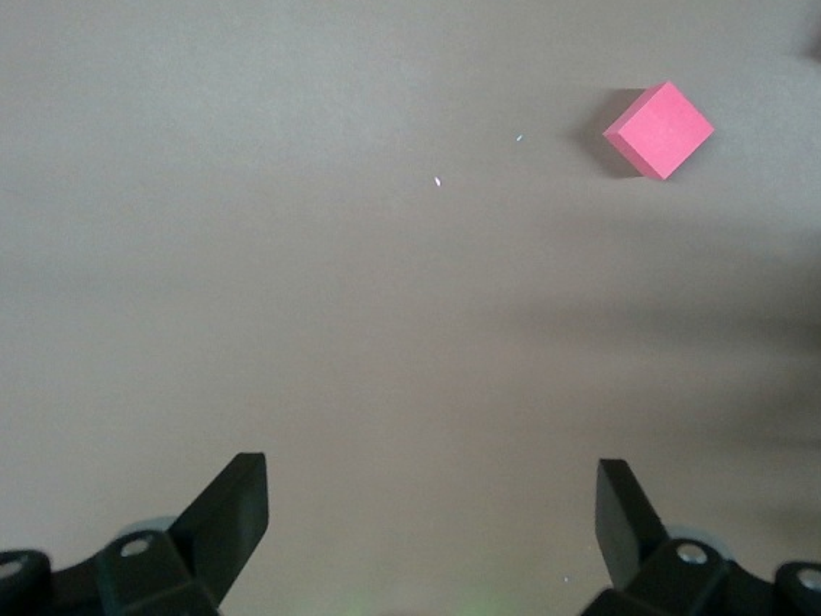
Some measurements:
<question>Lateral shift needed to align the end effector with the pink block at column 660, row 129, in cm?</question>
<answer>Roughly 17.7cm right.</answer>
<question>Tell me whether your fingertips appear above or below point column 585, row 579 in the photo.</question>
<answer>The fingertips appear above point column 585, row 579 in the photo.</answer>
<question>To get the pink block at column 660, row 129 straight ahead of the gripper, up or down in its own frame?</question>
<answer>Move up.</answer>
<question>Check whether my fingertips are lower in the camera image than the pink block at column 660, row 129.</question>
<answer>Yes.</answer>
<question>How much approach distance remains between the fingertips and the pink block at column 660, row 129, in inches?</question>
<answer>About 13.3in, forward only.</answer>
